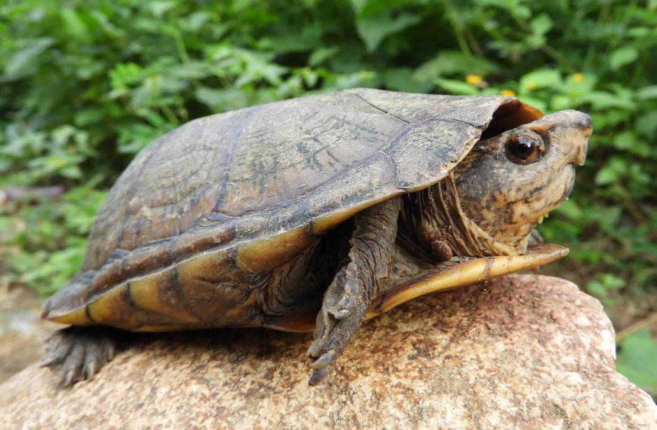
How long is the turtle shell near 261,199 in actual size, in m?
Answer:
It's about 0.142m long.
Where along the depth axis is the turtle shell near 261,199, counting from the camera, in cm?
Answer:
Roughly 15.3cm.
